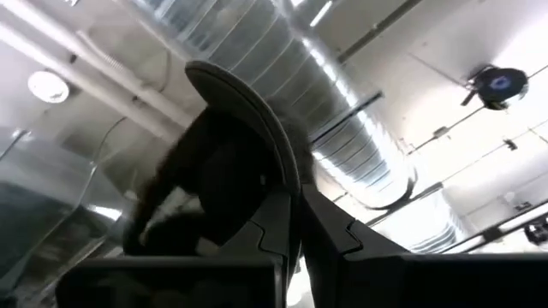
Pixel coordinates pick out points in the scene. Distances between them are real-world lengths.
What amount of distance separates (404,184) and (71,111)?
2361 millimetres

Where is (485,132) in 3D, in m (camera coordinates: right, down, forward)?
(1.974, -0.180, 2.542)

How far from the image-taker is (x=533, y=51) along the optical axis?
6.588 ft

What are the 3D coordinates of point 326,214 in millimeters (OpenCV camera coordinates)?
(15, 18, 79)

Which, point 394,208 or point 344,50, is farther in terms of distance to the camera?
point 394,208

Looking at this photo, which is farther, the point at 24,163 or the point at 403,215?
the point at 403,215

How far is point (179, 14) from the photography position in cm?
109.6

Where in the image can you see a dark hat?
[214,185]

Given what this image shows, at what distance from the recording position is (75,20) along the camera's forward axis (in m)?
1.295

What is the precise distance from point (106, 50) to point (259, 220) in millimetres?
1664

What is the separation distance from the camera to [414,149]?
2.523m

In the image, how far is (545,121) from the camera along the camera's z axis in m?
2.555

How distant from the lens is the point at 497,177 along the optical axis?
303.3 centimetres

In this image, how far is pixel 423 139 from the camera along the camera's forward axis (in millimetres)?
2469

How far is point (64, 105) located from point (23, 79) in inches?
9.49

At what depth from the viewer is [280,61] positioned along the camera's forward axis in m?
1.325

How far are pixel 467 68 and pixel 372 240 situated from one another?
2.537 metres

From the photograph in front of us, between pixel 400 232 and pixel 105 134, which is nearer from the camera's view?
pixel 105 134
